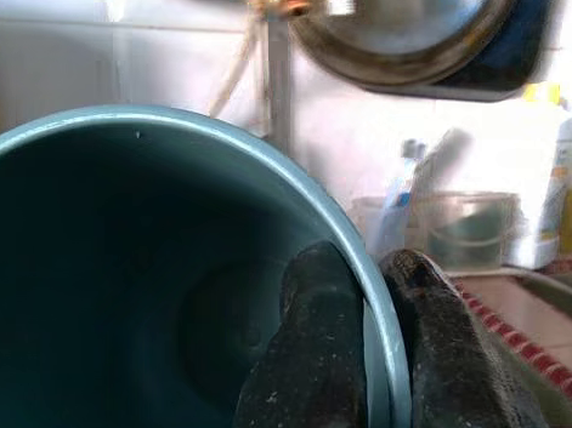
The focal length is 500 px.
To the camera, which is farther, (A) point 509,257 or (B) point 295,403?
(A) point 509,257

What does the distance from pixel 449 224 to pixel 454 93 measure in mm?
175

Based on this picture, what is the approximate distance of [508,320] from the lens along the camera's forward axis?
454 millimetres

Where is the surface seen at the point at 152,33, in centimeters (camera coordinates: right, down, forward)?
(-14.3, -19.5, 54.7)

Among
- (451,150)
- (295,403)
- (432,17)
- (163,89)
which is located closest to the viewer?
(295,403)

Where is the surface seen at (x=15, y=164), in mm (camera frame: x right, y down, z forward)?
(-40, -7, 76)

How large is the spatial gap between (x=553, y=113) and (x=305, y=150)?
0.29 m

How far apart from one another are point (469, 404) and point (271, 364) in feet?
0.08

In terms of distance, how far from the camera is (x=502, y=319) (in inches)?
18.01

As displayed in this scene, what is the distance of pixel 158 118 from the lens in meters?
0.07

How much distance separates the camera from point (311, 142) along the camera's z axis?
596 millimetres

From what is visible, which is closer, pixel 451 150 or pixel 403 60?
pixel 403 60

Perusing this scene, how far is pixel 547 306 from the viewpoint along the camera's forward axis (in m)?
0.48

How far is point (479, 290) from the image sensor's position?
1.717 feet

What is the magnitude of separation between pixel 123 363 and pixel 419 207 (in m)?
0.47

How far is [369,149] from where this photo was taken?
0.61 meters

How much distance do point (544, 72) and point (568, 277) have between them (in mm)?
273

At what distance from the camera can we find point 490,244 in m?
0.54

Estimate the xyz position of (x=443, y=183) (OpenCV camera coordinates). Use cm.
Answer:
(21.0, -4.1, 63.6)

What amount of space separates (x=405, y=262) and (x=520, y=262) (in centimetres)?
56.6

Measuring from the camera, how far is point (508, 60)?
0.56m

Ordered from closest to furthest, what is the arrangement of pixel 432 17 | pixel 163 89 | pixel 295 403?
1. pixel 295 403
2. pixel 432 17
3. pixel 163 89

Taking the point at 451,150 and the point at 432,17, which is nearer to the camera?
the point at 432,17
